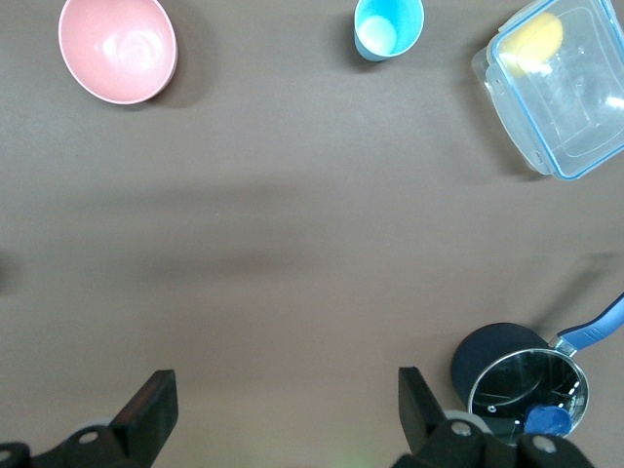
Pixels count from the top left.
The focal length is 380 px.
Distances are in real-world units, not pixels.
[INFO] distance between the spot at pixel (427, 153) and the spot at pixel (41, 190): 544 mm
[INFO] depth order the spot at pixel (41, 190) vs the spot at pixel (595, 52) - farther: the spot at pixel (41, 190)
[INFO] the spot at pixel (322, 107) z distance from camera: 504 mm
[INFO] measured depth of the spot at pixel (575, 79): 448 mm
[INFO] closer one (the spot at pixel (538, 136), the spot at pixel (427, 153)): the spot at pixel (538, 136)
[INFO] the spot at pixel (23, 115) depth (from camera): 501 mm
[INFO] 3D dist the spot at pixel (322, 107) to the spot at pixel (575, 79): 308 mm
